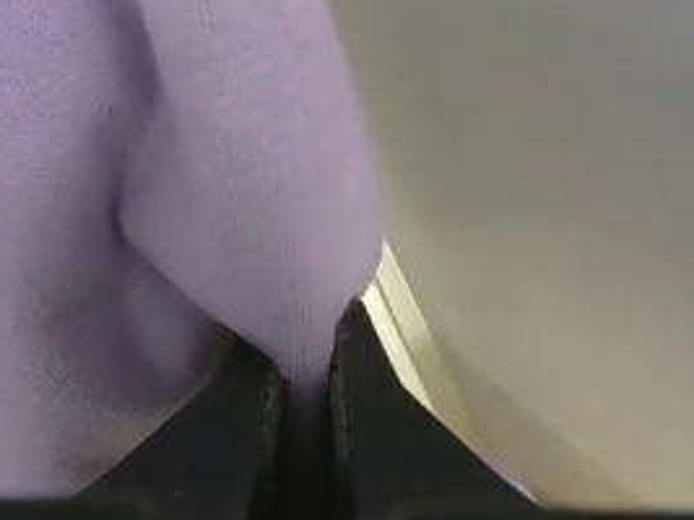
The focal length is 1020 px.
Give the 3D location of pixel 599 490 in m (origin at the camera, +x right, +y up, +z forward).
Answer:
(0.059, -0.053, 0.243)

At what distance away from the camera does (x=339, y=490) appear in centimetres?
8.6

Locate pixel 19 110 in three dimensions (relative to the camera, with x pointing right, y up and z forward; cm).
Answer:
(-4.7, 2.1, 14.4)

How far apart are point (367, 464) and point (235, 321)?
0.051 meters

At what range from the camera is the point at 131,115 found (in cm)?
14.7

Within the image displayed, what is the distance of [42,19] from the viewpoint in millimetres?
141

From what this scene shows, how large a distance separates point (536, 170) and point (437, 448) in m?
0.101

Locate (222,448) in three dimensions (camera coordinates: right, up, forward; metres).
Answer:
(-0.011, -0.017, 0.092)

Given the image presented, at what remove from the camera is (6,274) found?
0.149 meters

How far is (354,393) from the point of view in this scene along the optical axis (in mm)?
106

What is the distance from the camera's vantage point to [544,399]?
23.1 cm

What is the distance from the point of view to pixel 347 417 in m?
0.099

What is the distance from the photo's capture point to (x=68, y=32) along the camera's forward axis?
0.142 metres

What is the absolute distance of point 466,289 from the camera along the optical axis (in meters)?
0.224
